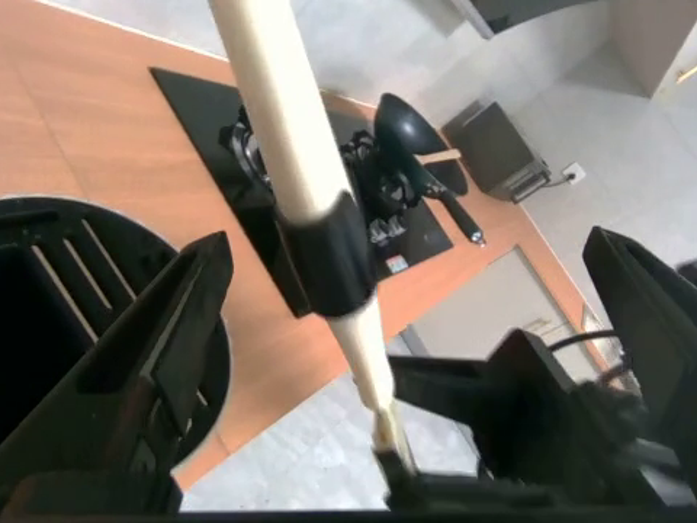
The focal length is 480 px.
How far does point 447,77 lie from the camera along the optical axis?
142.8 cm

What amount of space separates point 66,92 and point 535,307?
1.680 meters

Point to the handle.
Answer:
(294, 138)

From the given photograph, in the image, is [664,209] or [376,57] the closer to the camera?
[376,57]

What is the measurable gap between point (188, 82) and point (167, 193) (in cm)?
25.5

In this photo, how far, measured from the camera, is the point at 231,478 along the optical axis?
4.216ft

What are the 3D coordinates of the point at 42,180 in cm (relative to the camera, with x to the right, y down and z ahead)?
(-28.4, -7.5, 45.4)

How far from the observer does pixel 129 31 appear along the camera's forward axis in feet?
2.290

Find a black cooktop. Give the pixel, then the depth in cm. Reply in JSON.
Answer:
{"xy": [225, 118], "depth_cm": 76.1}

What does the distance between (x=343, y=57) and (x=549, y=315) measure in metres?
1.259

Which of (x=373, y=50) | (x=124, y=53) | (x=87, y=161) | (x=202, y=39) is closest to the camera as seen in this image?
(x=87, y=161)

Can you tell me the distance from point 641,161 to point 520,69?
2.190ft

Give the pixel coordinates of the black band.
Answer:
[327,262]

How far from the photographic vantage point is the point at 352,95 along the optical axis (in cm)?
124.4

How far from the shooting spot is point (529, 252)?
1801 mm

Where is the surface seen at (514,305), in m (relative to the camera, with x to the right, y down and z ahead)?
(0.666, 0.177, 1.835)

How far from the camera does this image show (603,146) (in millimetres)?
1890

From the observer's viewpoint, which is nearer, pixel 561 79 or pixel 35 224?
pixel 35 224

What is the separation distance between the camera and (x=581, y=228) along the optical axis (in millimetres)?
1957

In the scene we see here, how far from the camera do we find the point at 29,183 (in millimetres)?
443
